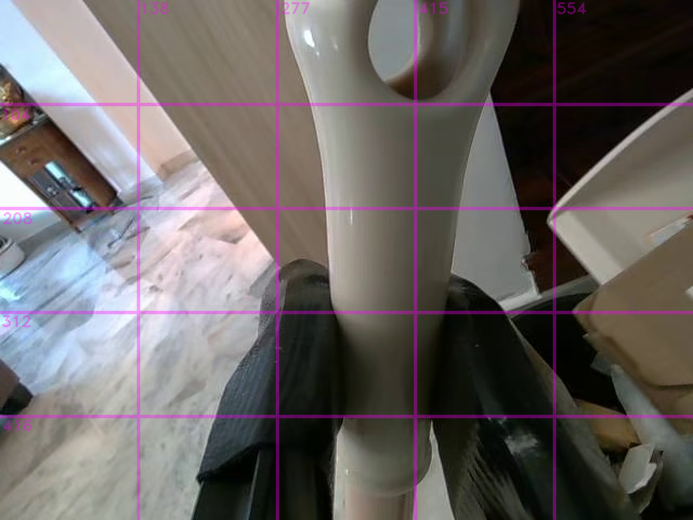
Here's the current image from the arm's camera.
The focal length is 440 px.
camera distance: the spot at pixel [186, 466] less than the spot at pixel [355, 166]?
nope
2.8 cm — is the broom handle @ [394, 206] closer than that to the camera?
nope
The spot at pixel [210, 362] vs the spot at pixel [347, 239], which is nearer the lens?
the spot at pixel [347, 239]
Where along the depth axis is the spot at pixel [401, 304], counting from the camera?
7.0 cm
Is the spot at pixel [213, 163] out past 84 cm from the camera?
yep
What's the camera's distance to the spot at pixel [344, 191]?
6.5 cm
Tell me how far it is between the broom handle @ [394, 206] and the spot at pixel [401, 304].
1.6 cm
